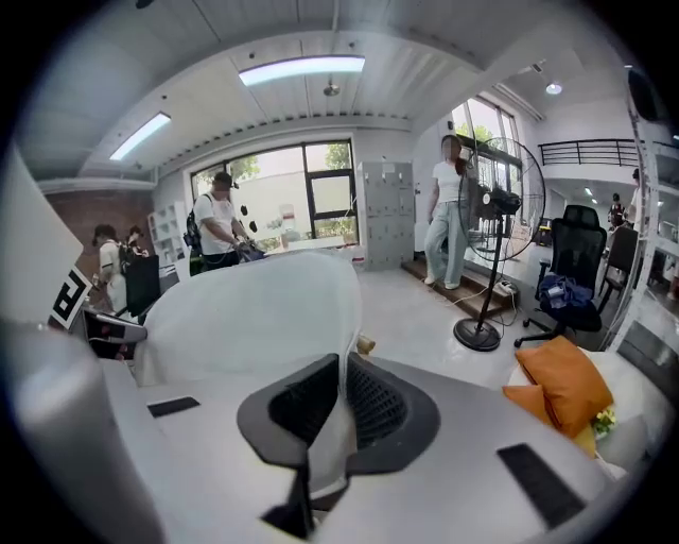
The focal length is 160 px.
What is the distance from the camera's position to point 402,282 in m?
3.25

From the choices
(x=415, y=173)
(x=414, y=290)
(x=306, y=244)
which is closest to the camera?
(x=306, y=244)

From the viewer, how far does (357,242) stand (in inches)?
185.26

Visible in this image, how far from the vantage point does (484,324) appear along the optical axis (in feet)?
5.24

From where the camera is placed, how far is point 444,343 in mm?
1550

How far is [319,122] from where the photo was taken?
306.6 cm

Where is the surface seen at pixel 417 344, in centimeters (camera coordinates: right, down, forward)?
(77.8, 79.5, 161.2)

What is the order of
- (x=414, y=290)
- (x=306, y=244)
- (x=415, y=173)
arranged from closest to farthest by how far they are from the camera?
(x=306, y=244), (x=414, y=290), (x=415, y=173)

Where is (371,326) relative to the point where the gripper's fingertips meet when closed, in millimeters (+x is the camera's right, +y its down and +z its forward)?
(330, 643, 1899)

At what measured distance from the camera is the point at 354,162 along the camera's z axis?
3776 millimetres

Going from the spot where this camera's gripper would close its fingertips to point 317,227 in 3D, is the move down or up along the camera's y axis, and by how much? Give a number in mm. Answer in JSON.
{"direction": "up", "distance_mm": 1339}

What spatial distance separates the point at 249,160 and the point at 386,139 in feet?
12.42

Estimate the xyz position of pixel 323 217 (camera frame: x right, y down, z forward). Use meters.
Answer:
(-0.675, -1.578, 4.452)

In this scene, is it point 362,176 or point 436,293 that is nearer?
point 436,293

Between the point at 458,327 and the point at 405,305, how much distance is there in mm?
869

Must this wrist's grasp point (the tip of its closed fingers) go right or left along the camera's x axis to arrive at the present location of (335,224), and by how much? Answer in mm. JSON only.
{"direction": "left", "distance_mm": 310}

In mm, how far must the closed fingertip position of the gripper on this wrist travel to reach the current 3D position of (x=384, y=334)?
1922

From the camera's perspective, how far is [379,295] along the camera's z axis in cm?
278.6

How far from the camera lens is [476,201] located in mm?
4239

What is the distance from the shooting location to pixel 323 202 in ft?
14.18

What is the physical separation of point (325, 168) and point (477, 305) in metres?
4.63

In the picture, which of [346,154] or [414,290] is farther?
[346,154]

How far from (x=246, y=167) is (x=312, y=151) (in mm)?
1881

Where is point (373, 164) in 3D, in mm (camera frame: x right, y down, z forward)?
(614, -2444, 3223)

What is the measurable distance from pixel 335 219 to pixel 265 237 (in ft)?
6.86

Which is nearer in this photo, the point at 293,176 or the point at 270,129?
the point at 270,129

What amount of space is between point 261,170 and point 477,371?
5766 millimetres
